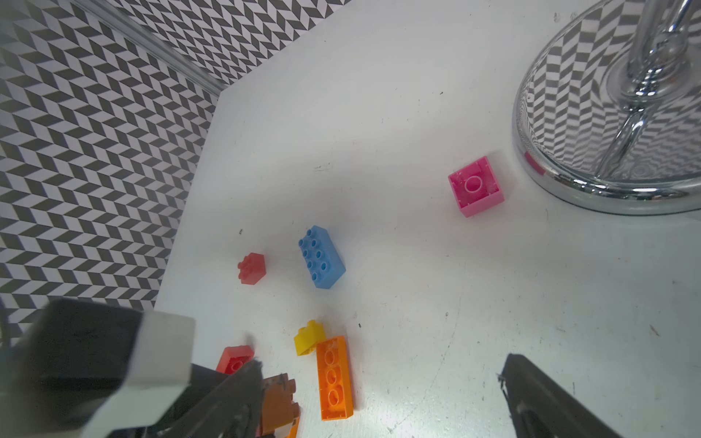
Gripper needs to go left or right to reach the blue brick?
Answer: left
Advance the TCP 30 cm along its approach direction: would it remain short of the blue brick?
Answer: No
